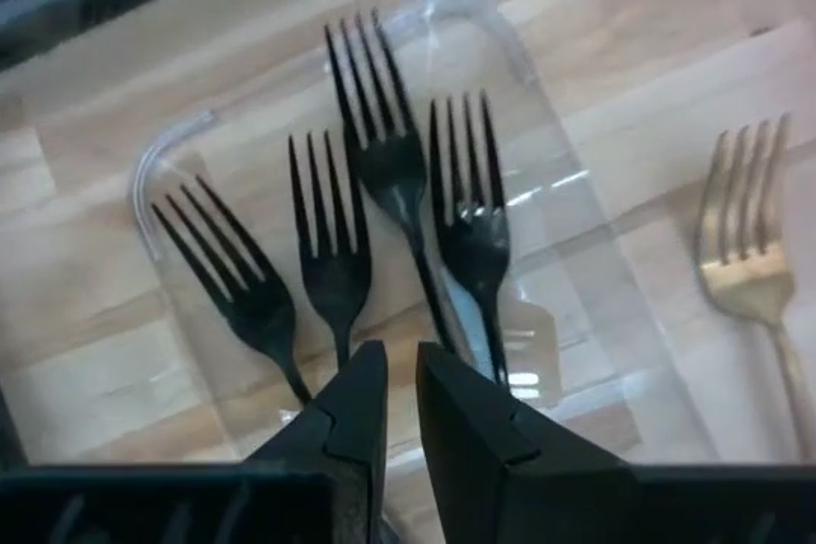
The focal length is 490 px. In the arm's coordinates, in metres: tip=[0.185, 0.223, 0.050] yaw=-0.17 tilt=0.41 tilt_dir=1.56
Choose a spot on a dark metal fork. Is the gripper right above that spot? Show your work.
Dark metal fork: at (467, 218)
Going straight down, the gripper lands at: (399, 342)
Offset right in the image ≈ 0.022 m
Offset up in the image ≈ 0.041 m
Image right, in the arm's axes = (cos(yaw), sin(yaw)) = (cos(-0.17), sin(-0.17)) = (0.986, -0.169)
Image up, in the arm's axes = (-sin(yaw), cos(yaw)) = (0.169, 0.986)
Move = offset right * image right + offset up * image up = 0.022 * (0.986, -0.169) + 0.041 * (0.169, 0.986) = (0.029, 0.037) m
New position = tip + move = (0.185, 0.223) + (0.029, 0.037) = (0.214, 0.260) m
Distance to move = sqrt(0.029^2 + 0.037^2) = 0.047 m
Lined up (within 0.02 m)? 0.047 >= 0.02, so no
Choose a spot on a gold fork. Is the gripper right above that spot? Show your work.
Gold fork: at (739, 256)
Going straight down, the gripper lands at: (399, 342)
Offset right in the image ≈ 0.109 m
Offset up in the image ≈ 0.028 m
Image right, in the arm's axes = (cos(yaw), sin(yaw)) = (cos(-0.17), sin(-0.17)) = (0.986, -0.169)
Image up, in the arm's axes = (-sin(yaw), cos(yaw)) = (0.169, 0.986)
Move = offset right * image right + offset up * image up = 0.109 * (0.986, -0.169) + 0.028 * (0.169, 0.986) = (0.112, 0.009) m
New position = tip + move = (0.185, 0.223) + (0.112, 0.009) = (0.297, 0.232) m
Distance to move = sqrt(0.112^2 + 0.009^2) = 0.112 m
Lined up (within 0.02 m)? 0.112 >= 0.02, so no
